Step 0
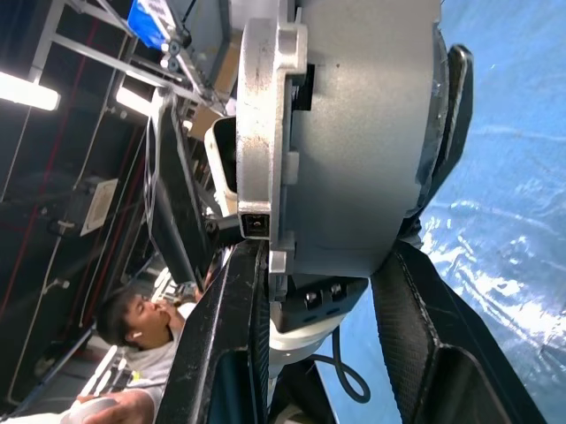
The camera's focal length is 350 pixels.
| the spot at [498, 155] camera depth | 27cm |
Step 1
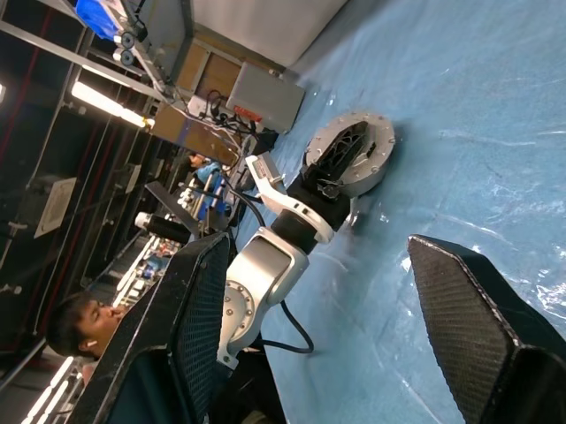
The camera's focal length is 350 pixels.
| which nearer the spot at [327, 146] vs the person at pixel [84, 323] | the spot at [327, 146] |
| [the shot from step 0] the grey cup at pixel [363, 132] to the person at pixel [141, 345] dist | 132cm |
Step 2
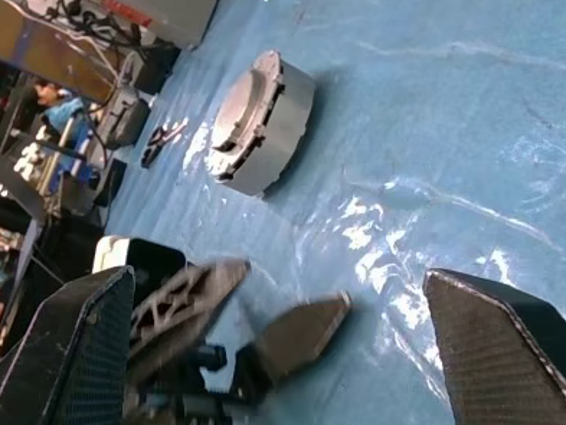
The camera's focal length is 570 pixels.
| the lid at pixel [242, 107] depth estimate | 36cm |
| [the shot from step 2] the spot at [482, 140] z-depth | 23cm |
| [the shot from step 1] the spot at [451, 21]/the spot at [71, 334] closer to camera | the spot at [451, 21] |
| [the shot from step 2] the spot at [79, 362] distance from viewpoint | 7cm |
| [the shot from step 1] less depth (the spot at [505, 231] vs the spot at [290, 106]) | the spot at [505, 231] |
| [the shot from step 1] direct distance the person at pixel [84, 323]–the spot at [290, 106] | 91cm |
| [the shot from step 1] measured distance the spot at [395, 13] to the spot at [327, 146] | 30cm |
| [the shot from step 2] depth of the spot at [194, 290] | 25cm |
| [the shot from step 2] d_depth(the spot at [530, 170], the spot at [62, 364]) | 14cm |
